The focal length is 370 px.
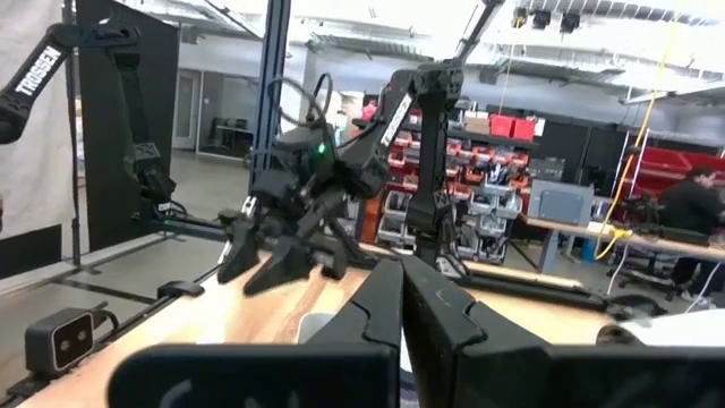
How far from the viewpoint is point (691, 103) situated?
4.27m

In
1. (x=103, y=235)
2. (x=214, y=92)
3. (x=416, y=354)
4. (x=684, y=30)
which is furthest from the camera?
(x=214, y=92)

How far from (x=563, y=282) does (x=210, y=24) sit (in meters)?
4.88

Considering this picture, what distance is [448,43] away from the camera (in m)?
4.38

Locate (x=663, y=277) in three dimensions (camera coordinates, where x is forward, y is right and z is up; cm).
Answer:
(318.6, 262.4, -63.0)

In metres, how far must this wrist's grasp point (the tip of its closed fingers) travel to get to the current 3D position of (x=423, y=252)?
0.65

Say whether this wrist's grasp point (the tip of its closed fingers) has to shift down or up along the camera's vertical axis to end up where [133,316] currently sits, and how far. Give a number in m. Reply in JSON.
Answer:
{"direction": "down", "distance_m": 0.123}

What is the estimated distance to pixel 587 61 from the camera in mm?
4172

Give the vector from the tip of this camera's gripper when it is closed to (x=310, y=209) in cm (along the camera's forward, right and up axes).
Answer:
(35.1, -7.8, 1.4)

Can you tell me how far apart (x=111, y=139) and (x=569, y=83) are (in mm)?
4681

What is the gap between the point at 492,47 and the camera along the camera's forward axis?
4288 millimetres

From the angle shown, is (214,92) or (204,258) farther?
(214,92)

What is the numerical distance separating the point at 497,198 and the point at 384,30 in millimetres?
3045

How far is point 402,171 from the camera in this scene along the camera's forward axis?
7.814 ft

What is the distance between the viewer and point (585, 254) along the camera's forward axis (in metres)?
3.69

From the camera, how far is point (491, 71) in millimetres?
4386

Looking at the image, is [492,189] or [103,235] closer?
[492,189]

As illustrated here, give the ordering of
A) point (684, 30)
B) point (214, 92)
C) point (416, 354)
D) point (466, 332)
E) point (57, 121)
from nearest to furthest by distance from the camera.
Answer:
point (466, 332) → point (416, 354) → point (57, 121) → point (684, 30) → point (214, 92)

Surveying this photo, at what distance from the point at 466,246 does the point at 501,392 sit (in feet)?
7.87

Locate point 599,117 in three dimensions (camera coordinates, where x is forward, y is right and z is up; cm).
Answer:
(438.4, 283.8, 106.5)

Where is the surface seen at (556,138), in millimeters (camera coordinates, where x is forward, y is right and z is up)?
(4272, 2252, 782)

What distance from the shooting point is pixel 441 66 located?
23.85 inches

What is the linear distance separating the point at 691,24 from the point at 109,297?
5.18 metres

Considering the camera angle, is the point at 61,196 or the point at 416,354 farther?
the point at 61,196

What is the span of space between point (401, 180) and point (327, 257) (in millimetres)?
2004

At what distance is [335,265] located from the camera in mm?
412

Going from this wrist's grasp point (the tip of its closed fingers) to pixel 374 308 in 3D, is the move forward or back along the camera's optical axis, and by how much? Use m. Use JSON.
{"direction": "back", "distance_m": 0.039}
